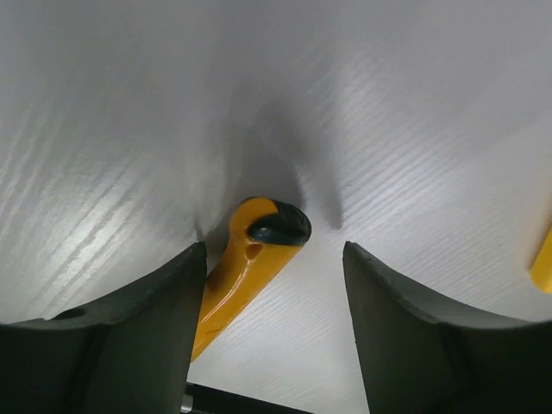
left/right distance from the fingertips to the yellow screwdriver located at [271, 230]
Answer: left 1 millimeter
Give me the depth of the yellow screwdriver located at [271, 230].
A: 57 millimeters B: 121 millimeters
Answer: B
